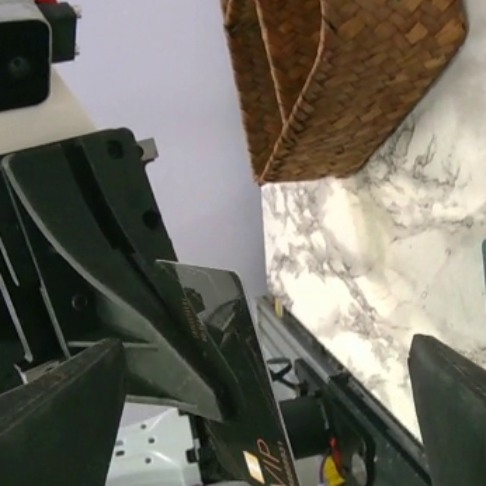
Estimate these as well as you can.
direction to move the thin credit card at <252, 445> to reach the woven basket at <346, 24>, left or right: right
Looking at the image, the thin credit card at <252, 445> is positioned relative to the woven basket at <346, 24> in this vertical direction: down.
the woven basket at <346, 24> is the destination; in depth from the camera, the thin credit card at <252, 445> goes farther
